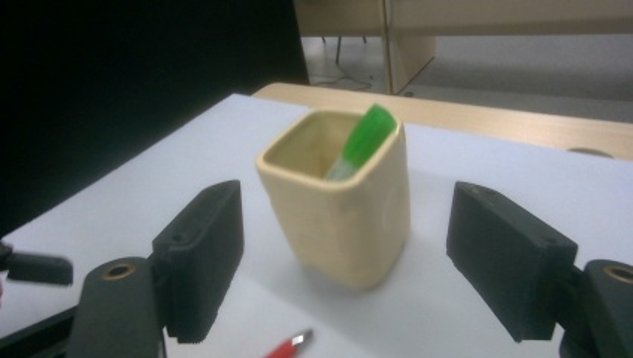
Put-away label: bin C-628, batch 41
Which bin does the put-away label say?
Bin C-628
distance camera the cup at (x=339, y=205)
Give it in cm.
18.6 centimeters
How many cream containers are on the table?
There is one cream container.
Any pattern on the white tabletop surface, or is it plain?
It looks plain white, with no visible pattern.
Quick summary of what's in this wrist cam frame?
A cream, square-ish cup with a green-tipped object inside stands on a white surface between two dark gripper fingers, with a red-tipped object lying in front.
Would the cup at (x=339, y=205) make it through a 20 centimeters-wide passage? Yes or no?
yes
